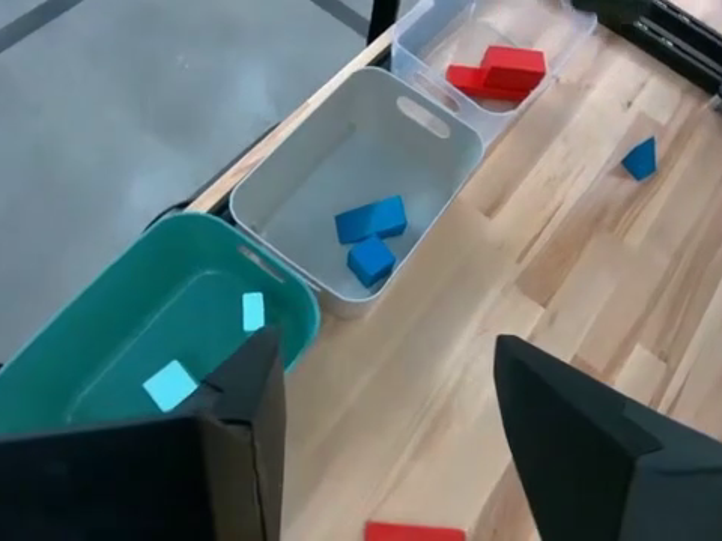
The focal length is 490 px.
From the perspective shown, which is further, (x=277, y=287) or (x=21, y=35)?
(x=21, y=35)

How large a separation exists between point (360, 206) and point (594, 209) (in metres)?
0.249

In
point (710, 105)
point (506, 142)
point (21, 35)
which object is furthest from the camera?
point (21, 35)

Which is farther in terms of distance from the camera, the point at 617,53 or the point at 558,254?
the point at 617,53

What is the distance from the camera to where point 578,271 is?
0.473m

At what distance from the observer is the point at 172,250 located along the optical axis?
1.285 ft

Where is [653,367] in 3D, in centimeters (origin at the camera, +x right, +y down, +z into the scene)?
(27.6, 9.2, 44.3)

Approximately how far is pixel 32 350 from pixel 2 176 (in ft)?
4.414

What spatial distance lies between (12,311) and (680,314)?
1.430m

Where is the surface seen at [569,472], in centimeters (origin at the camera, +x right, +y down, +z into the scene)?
(3.2, 3.1, 7.3)

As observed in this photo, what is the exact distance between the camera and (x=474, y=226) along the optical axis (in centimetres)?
48.0

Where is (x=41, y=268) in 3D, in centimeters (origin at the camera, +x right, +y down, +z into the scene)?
(-83.2, -0.5, 130.1)

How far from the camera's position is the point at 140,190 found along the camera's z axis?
140.8 centimetres

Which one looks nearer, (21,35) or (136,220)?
(136,220)

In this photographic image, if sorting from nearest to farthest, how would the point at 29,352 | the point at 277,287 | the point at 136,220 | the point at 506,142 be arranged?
1. the point at 29,352
2. the point at 277,287
3. the point at 506,142
4. the point at 136,220

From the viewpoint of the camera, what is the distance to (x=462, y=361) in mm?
430

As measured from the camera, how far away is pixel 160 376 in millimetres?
369

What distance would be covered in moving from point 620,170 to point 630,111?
89mm

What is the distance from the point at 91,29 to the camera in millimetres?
1598

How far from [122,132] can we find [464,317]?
1375mm

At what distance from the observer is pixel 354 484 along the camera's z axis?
0.386 meters

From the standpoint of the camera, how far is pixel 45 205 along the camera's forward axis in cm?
136.6

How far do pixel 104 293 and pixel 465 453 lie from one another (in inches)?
12.09
